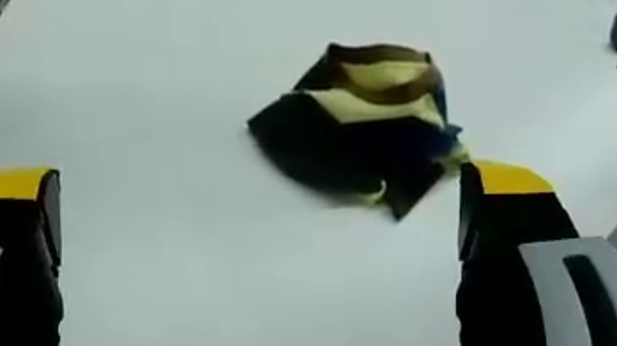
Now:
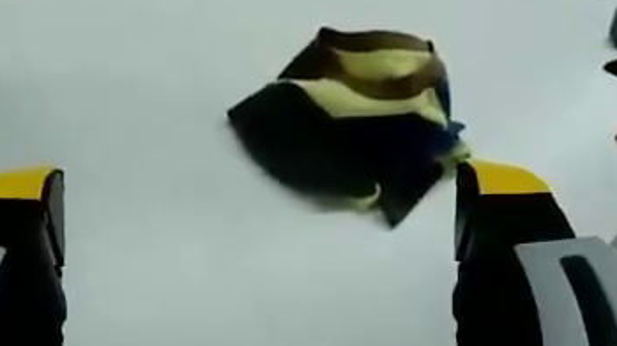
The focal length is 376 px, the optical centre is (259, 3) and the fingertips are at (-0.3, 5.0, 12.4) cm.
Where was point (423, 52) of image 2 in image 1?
[421, 62]
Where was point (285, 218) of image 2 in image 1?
[297, 217]
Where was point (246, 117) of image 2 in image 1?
[264, 126]
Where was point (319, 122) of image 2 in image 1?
[328, 128]
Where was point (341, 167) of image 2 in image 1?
[349, 167]
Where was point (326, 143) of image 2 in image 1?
[335, 146]
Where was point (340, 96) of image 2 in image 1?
[347, 103]
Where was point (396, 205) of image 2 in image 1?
[401, 201]
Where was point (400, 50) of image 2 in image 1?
[400, 61]
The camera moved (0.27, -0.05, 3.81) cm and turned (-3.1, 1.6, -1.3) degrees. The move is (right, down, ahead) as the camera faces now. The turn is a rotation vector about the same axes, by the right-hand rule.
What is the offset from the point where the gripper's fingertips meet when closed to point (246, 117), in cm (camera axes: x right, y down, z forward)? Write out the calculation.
In image 1: (264, 126)
Lens distortion: small
Corrected for the turn = (264, 126) rotated by (3.1, -1.6, 1.3) degrees = (251, 104)
Parallax in y = 104 - 117 = -13 px
Pixels from centre = 104 - 3 = 101 px
Depth = (focal length * move down - pixels from centre * move ahead) / parallax = (376 * (-0.05) - 101 * 3.81) / (-13) = (-18.8 - 384.81) / (-13) = -403.61 / (-13) = 31.0 cm
Right of the camera: about -1.1 cm
Down from the camera: about 9.8 cm
Offset = (right, down, depth) - fingertips = (-1.1, 9.8, 31.0) - (-0.3, 5.0, 12.4) = (-0.8, 4.8, 18.6) cm
Between the fingers? no
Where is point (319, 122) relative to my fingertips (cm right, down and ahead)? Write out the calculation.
In image 1: (328, 128)
Lens distortion: too large to triangulate
Estimated depth: about 28.7 cm
Right of the camera: about 4.8 cm
Down from the camera: about 9.5 cm
Offset = (right, down, depth) - fingertips = (4.8, 9.5, 28.7) - (-0.3, 5.0, 12.4) = (5.1, 4.5, 16.3) cm
Between the fingers? no
